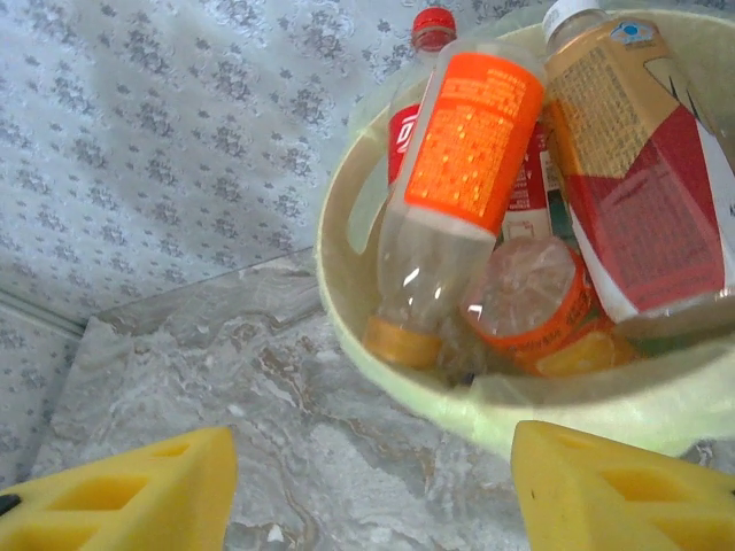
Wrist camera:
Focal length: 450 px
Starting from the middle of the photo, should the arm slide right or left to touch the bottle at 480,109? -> right
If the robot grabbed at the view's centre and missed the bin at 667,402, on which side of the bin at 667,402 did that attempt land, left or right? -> left
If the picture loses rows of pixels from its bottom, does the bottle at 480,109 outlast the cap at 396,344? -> yes
